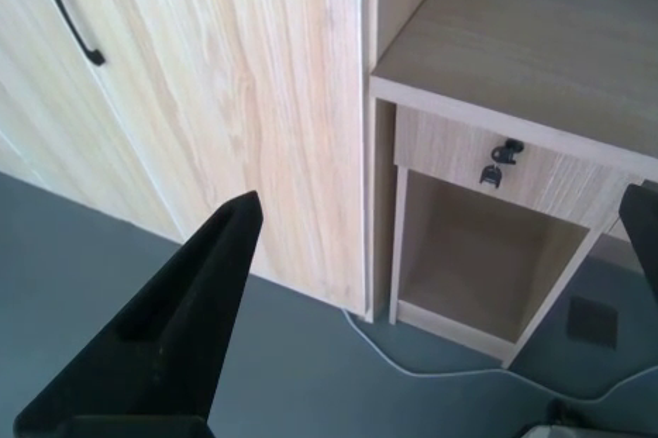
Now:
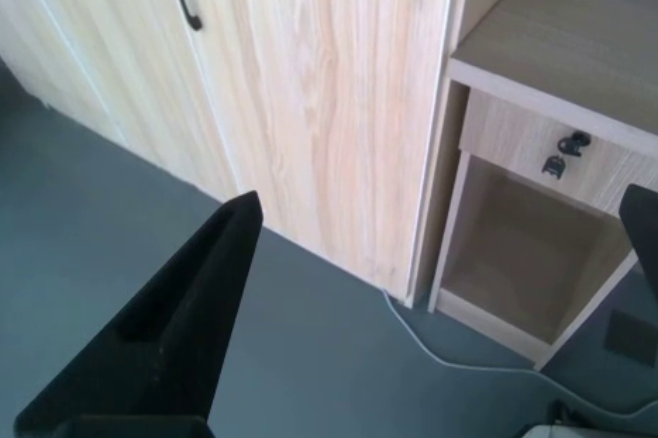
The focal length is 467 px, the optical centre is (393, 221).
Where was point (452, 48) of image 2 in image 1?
[372, 65]
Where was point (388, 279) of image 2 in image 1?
[344, 297]
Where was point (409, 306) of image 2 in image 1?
[370, 321]
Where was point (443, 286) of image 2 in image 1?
[401, 298]
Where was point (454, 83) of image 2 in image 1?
[379, 101]
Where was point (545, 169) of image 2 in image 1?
[483, 179]
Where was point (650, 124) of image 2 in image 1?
[579, 126]
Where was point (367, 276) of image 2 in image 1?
[322, 297]
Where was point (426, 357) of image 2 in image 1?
[392, 370]
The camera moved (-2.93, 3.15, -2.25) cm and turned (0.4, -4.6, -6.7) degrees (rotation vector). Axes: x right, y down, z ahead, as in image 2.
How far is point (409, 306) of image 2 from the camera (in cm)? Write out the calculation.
In image 1: (370, 321)
Lens distortion: small
Corrected for the turn = (370, 321) rotated by (-0.4, 4.6, 6.7) degrees = (396, 323)
Disparity in y = 323 - 306 = 17 px
Pixels from centre = 323 - 221 = 102 px
Depth = (focal length * move down - pixels from centre * move ahead) / disparity = (467 * 3.15 - 102 * (-2.25)) / 17 = (1471.05 - (-229.5)) / 17 = 1700.55 / 17 = 100.0 cm
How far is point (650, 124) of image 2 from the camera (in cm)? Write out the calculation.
In image 1: (579, 126)
Lens distortion: small
Corrected for the turn = (579, 126) rotated by (-0.4, 4.6, 6.7) degrees = (634, 151)
Disparity in y = 151 - 124 = 27 px
Pixels from centre = 151 - 221 = -70 px
Depth = (focal length * move down - pixels from centre * move ahead) / disparity = (467 * 3.15 - (-70) * (-2.25)) / 27 = (1471.05 - 157.5) / 27 = 1313.55 / 27 = 48.6 cm
